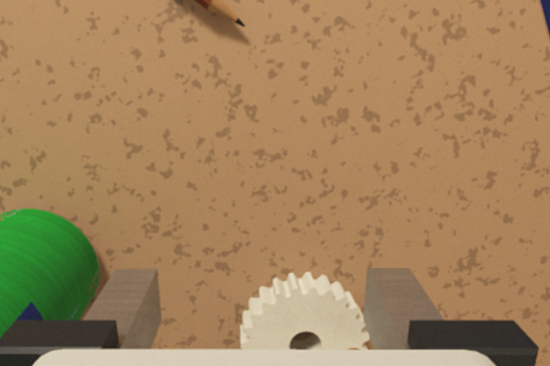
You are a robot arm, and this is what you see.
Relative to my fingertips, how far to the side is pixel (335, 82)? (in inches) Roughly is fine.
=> Right: 1 in.
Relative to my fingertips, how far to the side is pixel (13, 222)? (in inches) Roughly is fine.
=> Left: 4 in.
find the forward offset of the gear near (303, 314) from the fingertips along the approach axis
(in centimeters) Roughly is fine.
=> About 4 cm.
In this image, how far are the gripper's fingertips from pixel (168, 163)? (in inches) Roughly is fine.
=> About 3 in.
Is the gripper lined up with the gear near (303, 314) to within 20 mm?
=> No.
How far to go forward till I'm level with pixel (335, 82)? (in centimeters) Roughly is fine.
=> About 6 cm.
